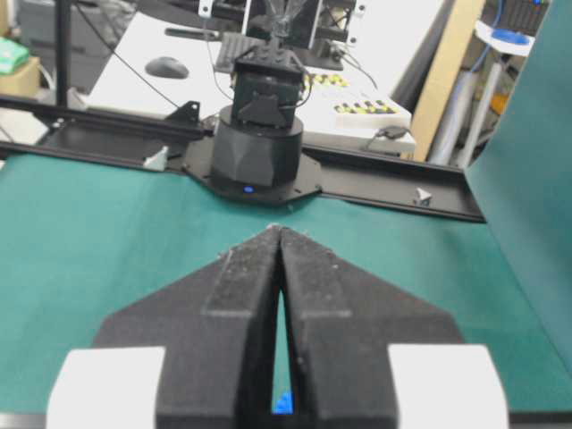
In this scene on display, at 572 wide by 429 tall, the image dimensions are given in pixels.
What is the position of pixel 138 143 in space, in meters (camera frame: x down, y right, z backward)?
(-0.123, -0.223, -0.903)

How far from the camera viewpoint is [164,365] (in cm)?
7.1

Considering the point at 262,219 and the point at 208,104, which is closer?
the point at 262,219

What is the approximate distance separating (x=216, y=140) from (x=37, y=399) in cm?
42.8

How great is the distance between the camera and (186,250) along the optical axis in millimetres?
674

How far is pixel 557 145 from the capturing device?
632 mm

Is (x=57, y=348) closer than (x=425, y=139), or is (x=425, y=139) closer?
(x=57, y=348)

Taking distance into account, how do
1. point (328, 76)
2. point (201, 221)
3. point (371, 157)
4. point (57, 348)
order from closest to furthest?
point (57, 348), point (201, 221), point (371, 157), point (328, 76)

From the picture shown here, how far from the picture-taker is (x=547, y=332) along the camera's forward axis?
63.1 centimetres

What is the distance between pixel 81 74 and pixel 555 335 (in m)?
2.165

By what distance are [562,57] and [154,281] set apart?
504mm

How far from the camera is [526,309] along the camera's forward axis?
2.293 feet

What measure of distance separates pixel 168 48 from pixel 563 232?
1.060m

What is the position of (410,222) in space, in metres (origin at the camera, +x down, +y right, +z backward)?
(0.000, 0.186, -0.840)

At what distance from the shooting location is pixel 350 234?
778mm

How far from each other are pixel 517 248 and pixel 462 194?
0.274 metres

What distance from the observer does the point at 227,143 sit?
0.768m

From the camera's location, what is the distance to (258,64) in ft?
2.245

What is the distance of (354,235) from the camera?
30.61 inches

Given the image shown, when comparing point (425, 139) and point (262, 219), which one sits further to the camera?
point (425, 139)

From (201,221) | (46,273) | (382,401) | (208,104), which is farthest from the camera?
(208,104)

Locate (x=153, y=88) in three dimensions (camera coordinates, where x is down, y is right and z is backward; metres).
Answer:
(-0.249, -0.238, -1.071)

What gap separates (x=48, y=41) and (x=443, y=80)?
1.682 meters
